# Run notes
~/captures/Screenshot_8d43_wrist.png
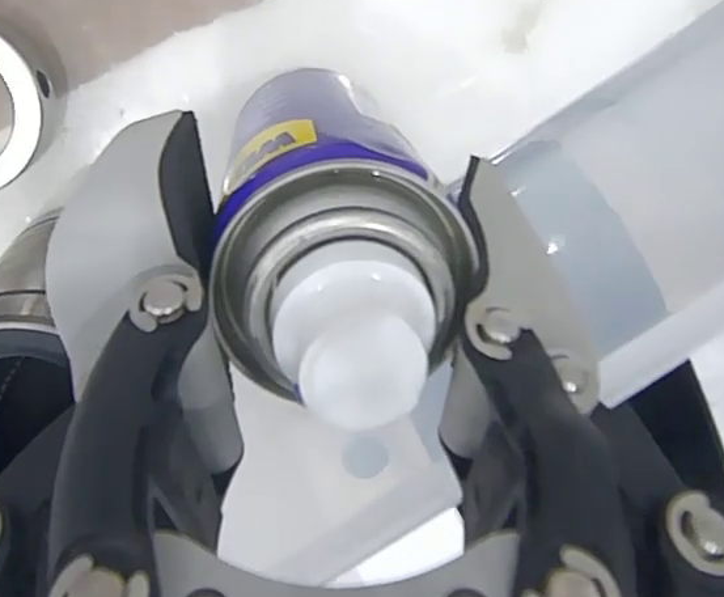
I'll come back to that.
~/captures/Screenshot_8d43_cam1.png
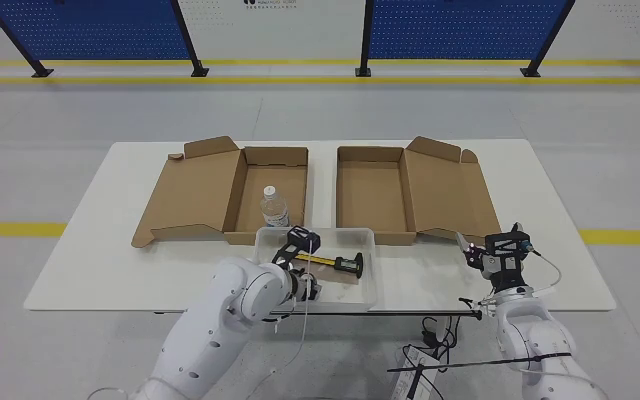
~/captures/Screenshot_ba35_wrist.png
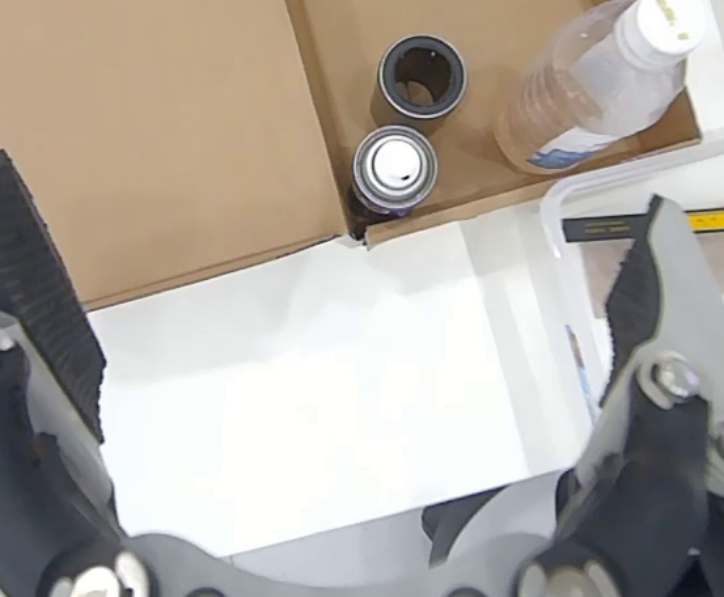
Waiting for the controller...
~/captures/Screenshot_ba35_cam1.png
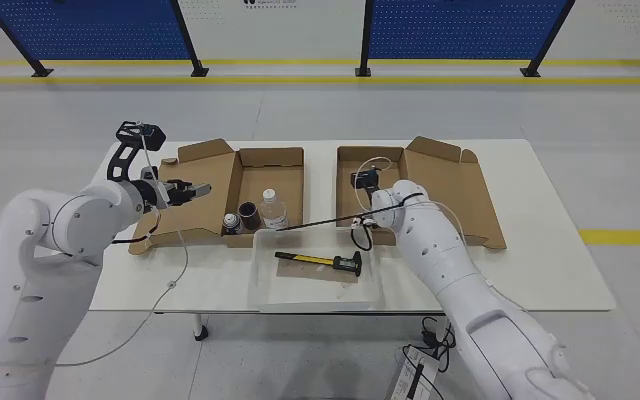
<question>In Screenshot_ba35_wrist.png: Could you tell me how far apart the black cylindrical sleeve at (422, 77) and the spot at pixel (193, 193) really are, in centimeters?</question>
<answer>15.4</answer>
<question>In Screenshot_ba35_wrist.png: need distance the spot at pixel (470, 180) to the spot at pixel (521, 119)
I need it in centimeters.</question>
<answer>6.9</answer>
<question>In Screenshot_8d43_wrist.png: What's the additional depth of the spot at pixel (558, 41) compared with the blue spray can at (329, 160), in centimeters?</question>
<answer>8.4</answer>
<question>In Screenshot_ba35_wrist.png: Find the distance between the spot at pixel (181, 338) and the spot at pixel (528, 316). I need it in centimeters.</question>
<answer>22.8</answer>
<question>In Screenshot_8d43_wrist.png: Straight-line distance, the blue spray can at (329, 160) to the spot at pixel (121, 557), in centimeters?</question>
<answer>6.3</answer>
